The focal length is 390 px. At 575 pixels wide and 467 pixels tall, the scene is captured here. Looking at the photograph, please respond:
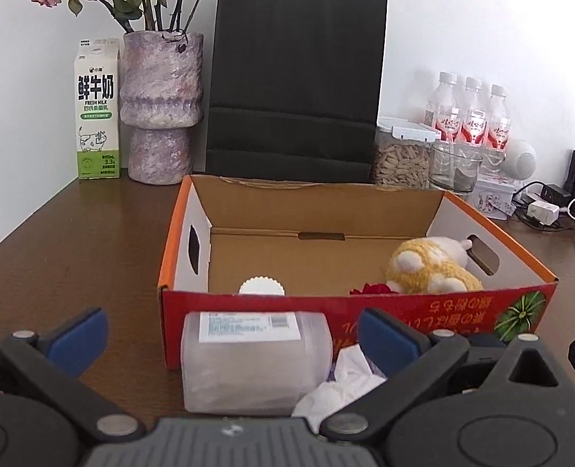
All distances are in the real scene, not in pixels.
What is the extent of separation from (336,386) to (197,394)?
8.0cm

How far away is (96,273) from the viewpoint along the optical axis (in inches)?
13.97

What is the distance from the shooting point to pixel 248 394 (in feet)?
0.703

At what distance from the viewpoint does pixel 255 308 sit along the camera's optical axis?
0.772 ft

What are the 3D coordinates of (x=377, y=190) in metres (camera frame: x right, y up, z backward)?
(0.111, 0.051, -0.473)

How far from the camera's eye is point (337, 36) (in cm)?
52.2

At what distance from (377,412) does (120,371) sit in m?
0.235

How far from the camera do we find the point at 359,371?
0.709 ft

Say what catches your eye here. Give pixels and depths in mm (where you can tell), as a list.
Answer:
- white ribbed cap (262, 284)
- bench (37, 272): 337 mm
- plush toy (431, 269): 335 mm
- frosted plastic tub (252, 360): 207 mm
- crumpled tissue (342, 381): 204 mm
- cardboard box (358, 224): 489 mm

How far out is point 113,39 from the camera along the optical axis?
1.735ft

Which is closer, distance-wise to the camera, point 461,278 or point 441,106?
point 461,278

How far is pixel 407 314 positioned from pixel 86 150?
547 millimetres

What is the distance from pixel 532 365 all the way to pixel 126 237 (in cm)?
43.0

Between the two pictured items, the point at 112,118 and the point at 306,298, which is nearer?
the point at 306,298

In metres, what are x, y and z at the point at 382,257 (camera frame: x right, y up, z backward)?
(0.113, -0.029, -0.456)

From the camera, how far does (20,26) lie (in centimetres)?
54.8

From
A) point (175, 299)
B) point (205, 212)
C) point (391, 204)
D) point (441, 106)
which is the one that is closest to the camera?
point (175, 299)

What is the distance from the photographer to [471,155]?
66.7 cm
